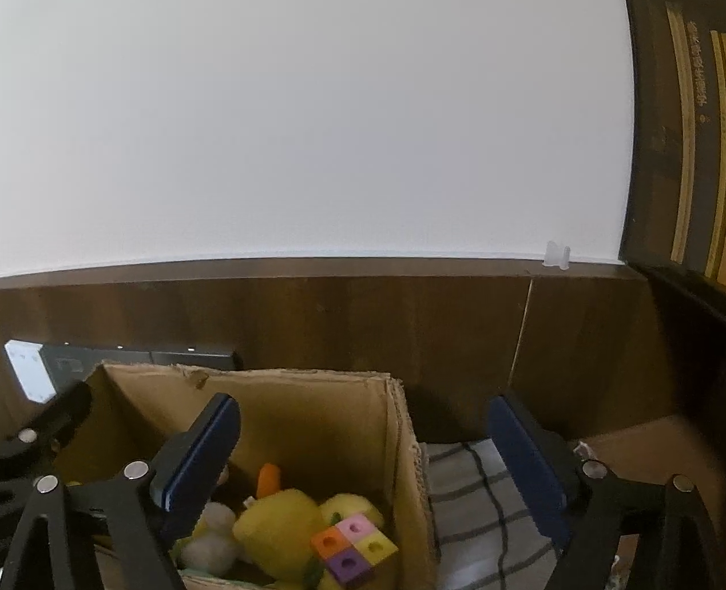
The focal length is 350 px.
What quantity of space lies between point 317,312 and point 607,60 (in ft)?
1.202

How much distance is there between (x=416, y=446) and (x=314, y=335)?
5.33 inches

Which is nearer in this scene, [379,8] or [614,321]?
[379,8]

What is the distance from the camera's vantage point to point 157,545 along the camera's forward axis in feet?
0.146

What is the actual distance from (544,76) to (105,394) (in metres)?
0.453

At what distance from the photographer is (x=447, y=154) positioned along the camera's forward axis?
0.264m

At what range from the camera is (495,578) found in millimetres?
191

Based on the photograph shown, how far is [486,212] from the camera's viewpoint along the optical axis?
283 mm

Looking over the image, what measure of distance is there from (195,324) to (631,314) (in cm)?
40.6

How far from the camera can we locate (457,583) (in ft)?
0.628

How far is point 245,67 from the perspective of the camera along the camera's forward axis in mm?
228

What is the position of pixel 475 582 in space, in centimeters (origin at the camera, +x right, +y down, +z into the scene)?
(8.5, 21.7, 19.1)

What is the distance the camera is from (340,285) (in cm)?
25.8

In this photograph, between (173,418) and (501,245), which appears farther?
(501,245)

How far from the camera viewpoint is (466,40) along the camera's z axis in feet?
0.736

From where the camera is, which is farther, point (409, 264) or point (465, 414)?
point (465, 414)

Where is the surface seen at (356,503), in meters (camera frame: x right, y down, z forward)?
(-0.005, 0.144, 0.212)

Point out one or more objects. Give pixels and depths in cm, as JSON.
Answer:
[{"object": "duck", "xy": [277, 534], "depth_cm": 18.3}]
